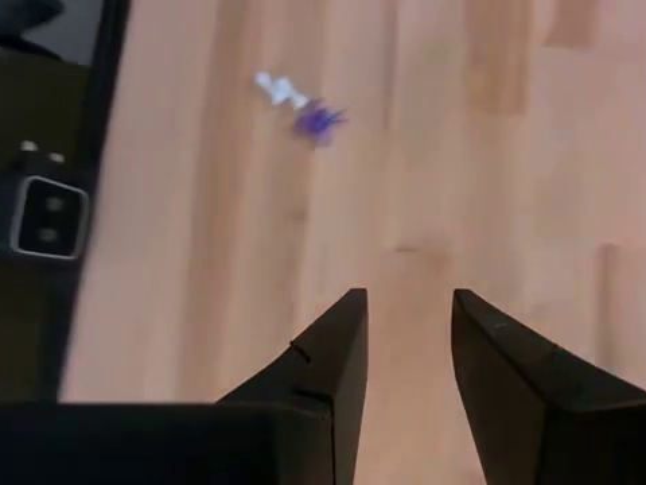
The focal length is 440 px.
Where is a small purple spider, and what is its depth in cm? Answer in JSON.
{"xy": [318, 120], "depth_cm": 28.1}
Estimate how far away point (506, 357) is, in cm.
7.3
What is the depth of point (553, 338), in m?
0.255
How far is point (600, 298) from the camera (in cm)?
25.7
